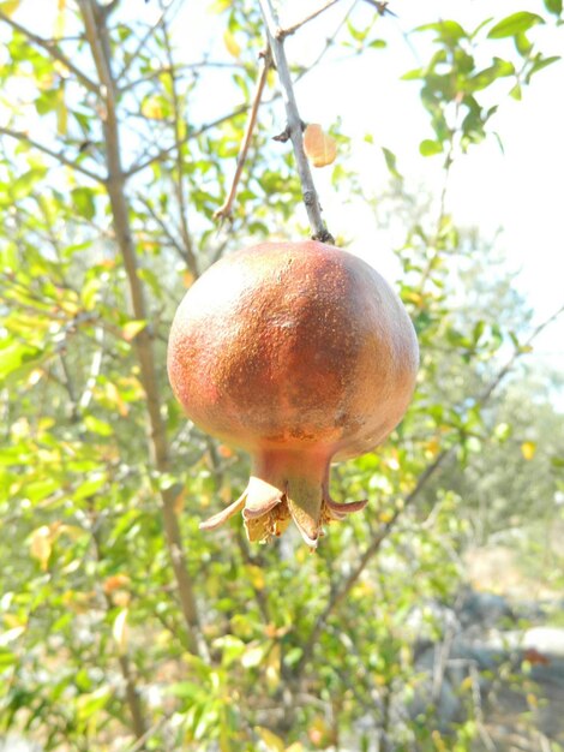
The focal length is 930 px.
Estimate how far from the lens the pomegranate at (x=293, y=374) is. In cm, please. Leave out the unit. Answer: 31.3
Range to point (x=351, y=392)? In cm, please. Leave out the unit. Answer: 31.7
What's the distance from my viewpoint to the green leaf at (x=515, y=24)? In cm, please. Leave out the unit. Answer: 47.4
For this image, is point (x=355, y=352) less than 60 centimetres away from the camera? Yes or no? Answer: Yes
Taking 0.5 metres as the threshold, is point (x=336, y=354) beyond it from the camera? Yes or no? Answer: No
